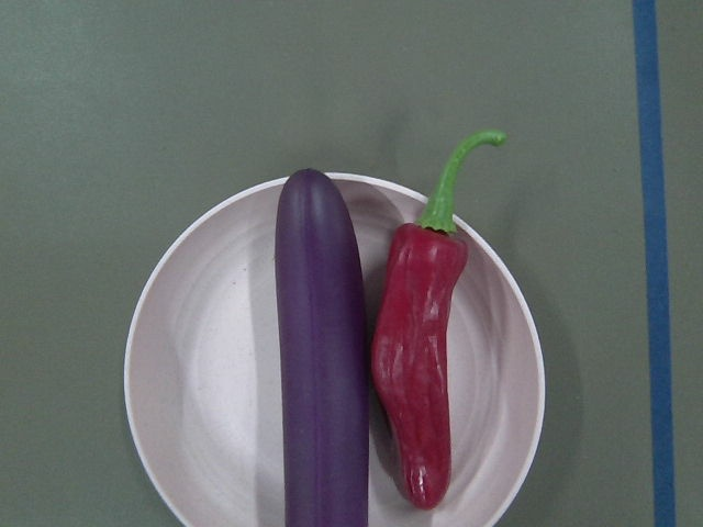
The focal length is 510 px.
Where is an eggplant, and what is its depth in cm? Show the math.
Position in the image: (319, 266)
Edge pixels: (281, 350), (365, 346)
Size in pixels = sqrt((365 - 281)^2 + (350 - 346)^2) = 84 px
Actual size ≈ 3.8 cm
Distance from the camera = focal length * actual size / size in pixels = 510 * 3.8 / 84 = 23.1 cm
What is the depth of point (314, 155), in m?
0.266
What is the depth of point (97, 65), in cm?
27.9
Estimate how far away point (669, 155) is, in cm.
24.6
